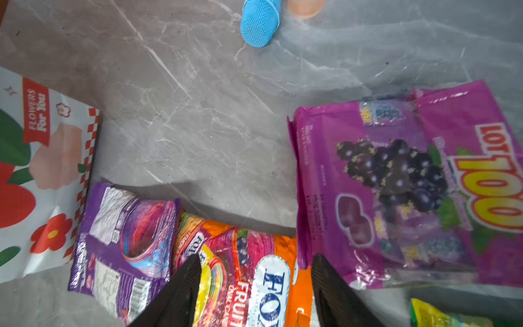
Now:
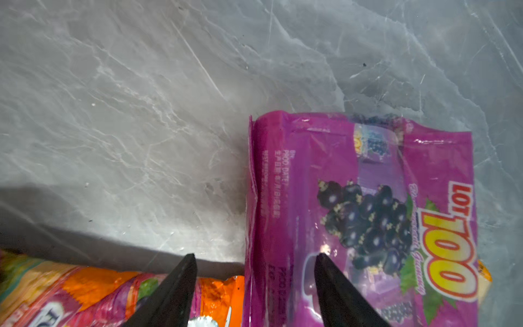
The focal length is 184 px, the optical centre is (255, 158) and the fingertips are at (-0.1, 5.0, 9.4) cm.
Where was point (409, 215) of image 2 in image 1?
[437, 163]
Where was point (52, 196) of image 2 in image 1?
[195, 186]
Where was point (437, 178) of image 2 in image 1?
[462, 127]
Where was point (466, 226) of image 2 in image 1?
[512, 162]
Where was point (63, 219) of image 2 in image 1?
[200, 198]
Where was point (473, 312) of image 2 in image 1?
out of view
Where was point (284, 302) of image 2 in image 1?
[319, 217]
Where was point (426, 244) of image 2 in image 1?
[466, 185]
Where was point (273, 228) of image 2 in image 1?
[306, 173]
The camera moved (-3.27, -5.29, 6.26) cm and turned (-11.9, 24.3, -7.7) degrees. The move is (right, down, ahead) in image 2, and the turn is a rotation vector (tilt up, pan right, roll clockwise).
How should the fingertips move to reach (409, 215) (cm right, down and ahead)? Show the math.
Same point in image 1: (437, 163)
Lens distortion: small
With the camera's turn undone = (437, 163) rotated by (11.9, -24.3, 7.7) degrees = (324, 142)
Disparity in x = 324 - 409 = -85 px
Pixels from centre = 324 - 255 = 69 px
Depth = (focal length * move right - pixels from centre * move ahead) / disparity = (184 * (-3.27) - 69 * 6.26) / (-85) = (-601.68 - 431.94) / (-85) = -1033.62 / (-85) = 12.2 cm
Right of the camera: about 10.3 cm
Down from the camera: about 3.6 cm
Offset = (right, down, depth) - fingertips = (10.3, 3.6, 12.2) - (-0.1, 5.0, 9.4) = (10.4, -1.4, 2.8) cm
Between the fingers? no
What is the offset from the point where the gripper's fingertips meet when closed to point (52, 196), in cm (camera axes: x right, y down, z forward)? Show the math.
Same point in image 1: (195, 186)
Lens distortion: small
With the camera's turn undone = (195, 186) rotated by (11.9, -24.3, 7.7) degrees = (86, 133)
Disparity in y = 133 - 196 = -63 px
Pixels from centre = 133 - 158 = -25 px
Depth = (focal length * move down - pixels from centre * move ahead) / disparity = (184 * (-5.29) - (-25) * 6.26) / (-63) = (-973.36 - (-156.5)) / (-63) = -816.86 / (-63) = 13.0 cm
Right of the camera = (x - centre x) * depth / focal length = (52 - 255) * 13.0 / 184 = -14.3 cm
Down from the camera = (y - centre y) * depth / focal length = (196 - 158) * 13.0 / 184 = 2.7 cm
Offset = (right, down, depth) - fingertips = (-14.3, 2.7, 13.0) - (-0.1, 5.0, 9.4) = (-14.2, -2.3, 3.6) cm
Between the fingers? no
